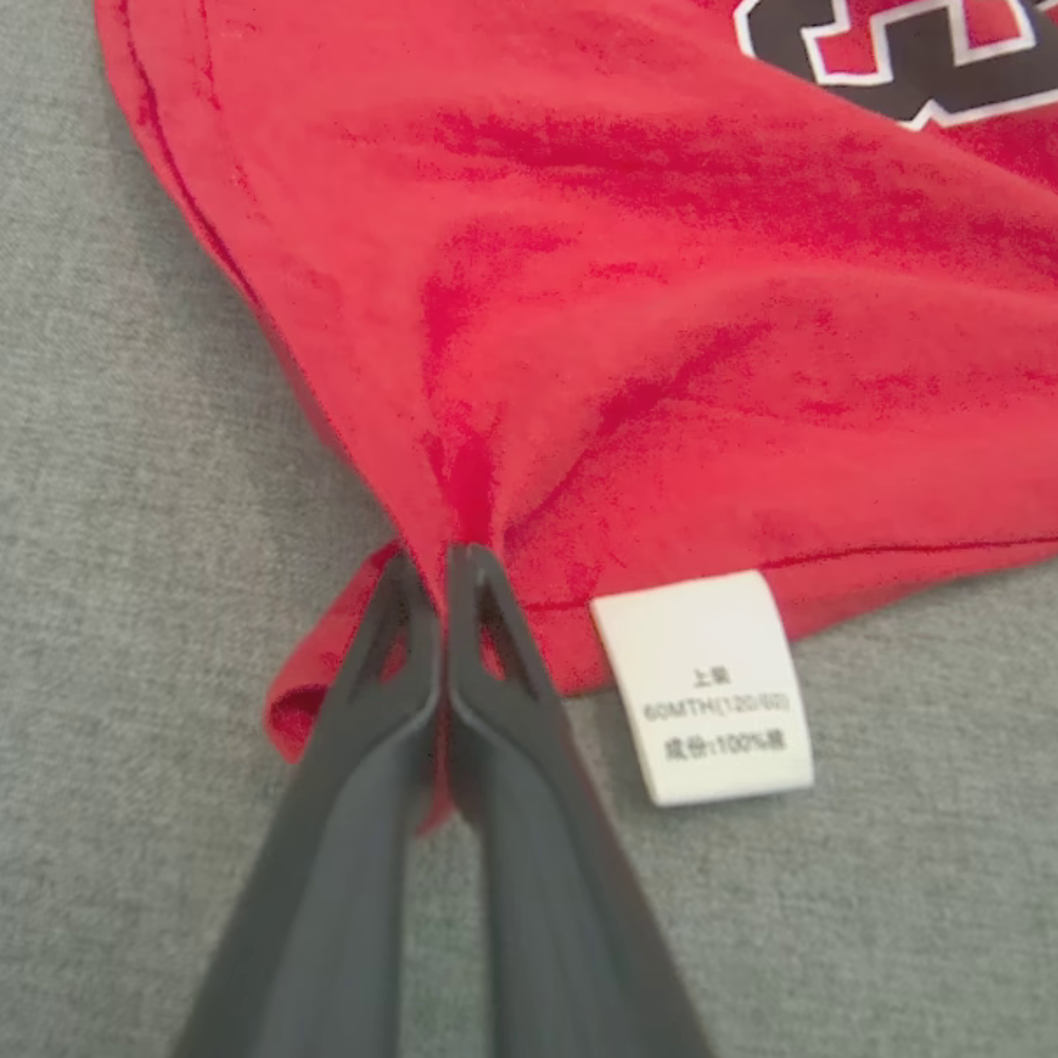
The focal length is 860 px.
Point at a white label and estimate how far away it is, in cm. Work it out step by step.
Position in the image: (703, 688)
Edge pixels: (679, 584), (733, 800)
Size in pixels = √((733 - 679)² + (800 - 584)²) = 223 px
Actual size ≈ 3.0 cm
Distance = focal length × actual size / size in pixels = 860 × 3.0 / 223 = 11.6 cm
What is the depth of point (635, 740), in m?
0.119
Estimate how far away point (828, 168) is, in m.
0.178
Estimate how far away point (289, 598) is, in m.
0.121
